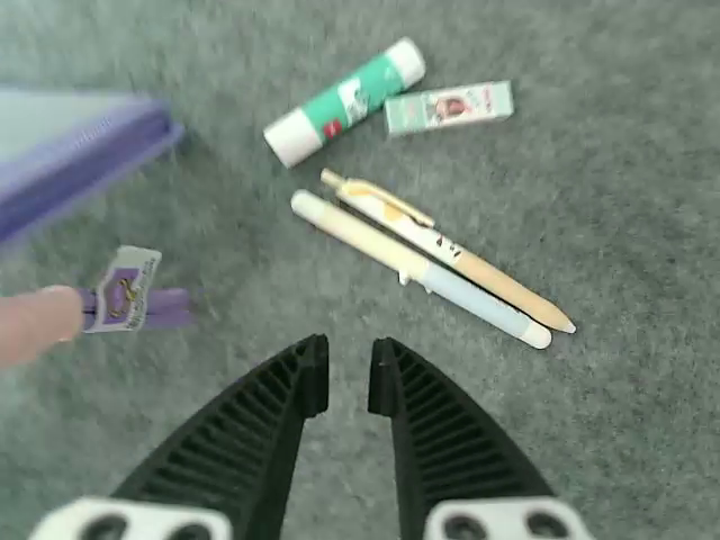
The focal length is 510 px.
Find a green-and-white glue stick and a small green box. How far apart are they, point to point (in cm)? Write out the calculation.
Green-and-white glue stick: pixel (343, 102), depth ≈ 24.2 cm
Small green box: pixel (449, 107), depth ≈ 24.7 cm
Difference in the image plane ≈ 5.1 cm
Depth difference = 24.7 - 24.2 = 0.5 cm
Straight-line distance = sqrt(difference in the image plane^2 + depth difference^2) = sqrt(5.1^2 + 0.5^2) = 5.1 cm
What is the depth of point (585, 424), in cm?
25.7
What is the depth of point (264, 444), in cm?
9.3
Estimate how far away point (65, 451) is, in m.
0.251
